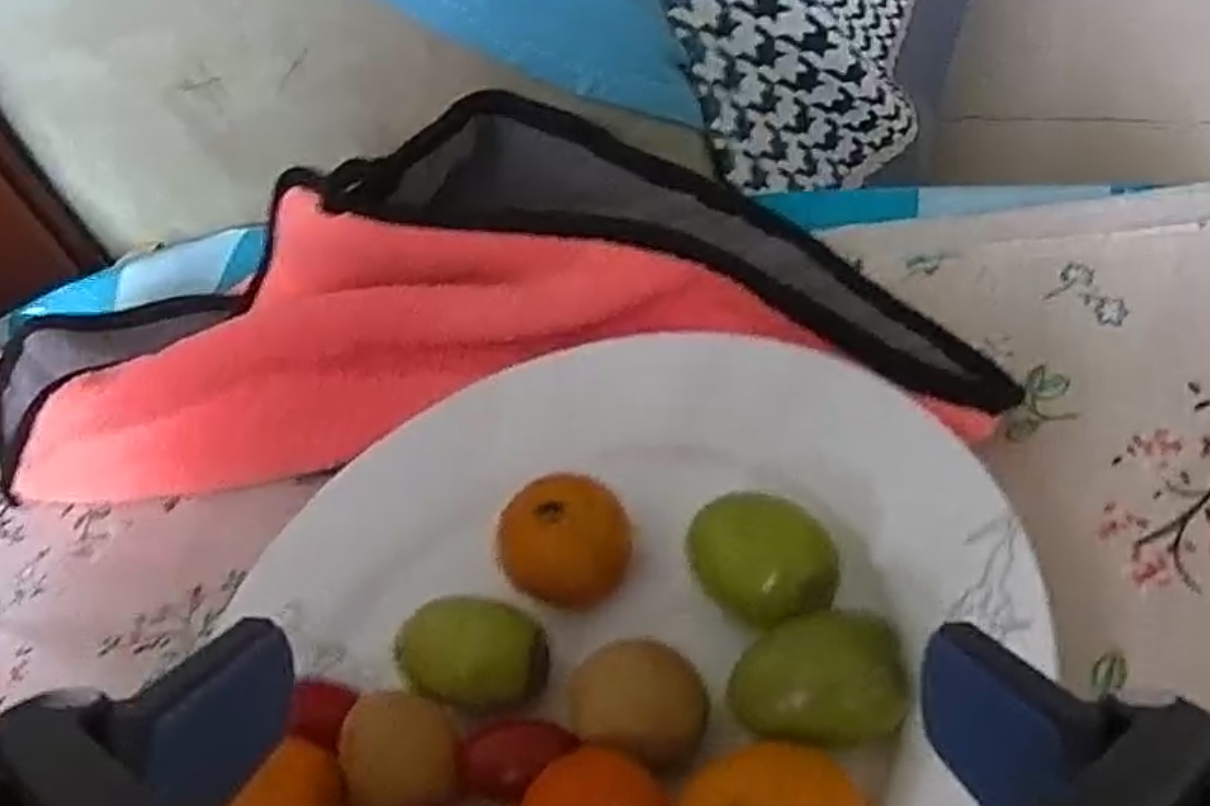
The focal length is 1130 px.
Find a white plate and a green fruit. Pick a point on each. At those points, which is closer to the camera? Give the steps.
White plate: at (675, 416), depth ≈ 27.9 cm
Green fruit: at (758, 553), depth ≈ 22.2 cm
Comparison: 22.2 < 27.9
Closer to the camera: green fruit
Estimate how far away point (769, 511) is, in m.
0.226
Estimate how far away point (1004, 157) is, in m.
0.782
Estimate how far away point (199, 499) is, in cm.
34.5
